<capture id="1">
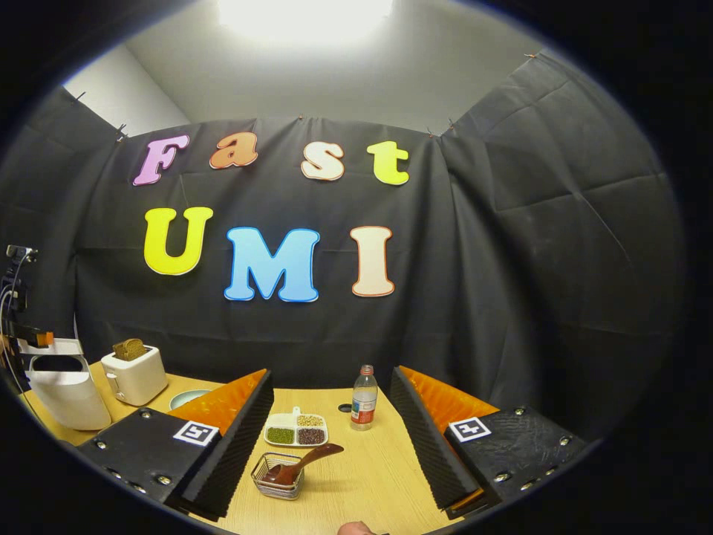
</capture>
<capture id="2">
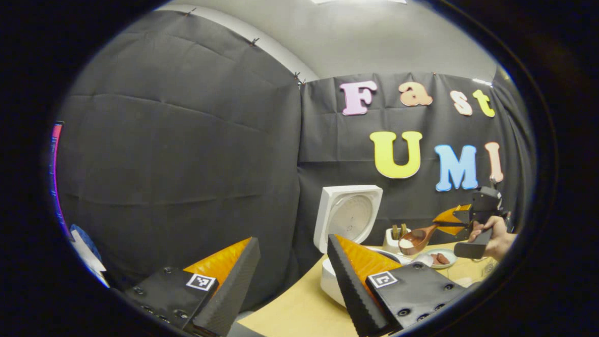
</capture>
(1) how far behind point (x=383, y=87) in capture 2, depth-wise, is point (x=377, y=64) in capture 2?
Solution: approximately 120.9 cm
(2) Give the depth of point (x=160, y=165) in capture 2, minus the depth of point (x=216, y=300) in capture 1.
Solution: -37.6 cm
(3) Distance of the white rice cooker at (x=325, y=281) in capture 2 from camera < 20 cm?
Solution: no
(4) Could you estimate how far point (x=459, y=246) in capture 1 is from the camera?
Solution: approximately 88.9 cm
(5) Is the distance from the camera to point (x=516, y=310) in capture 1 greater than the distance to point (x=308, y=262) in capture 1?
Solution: no
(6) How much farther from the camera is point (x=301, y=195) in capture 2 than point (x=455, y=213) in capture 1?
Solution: 19.1 cm
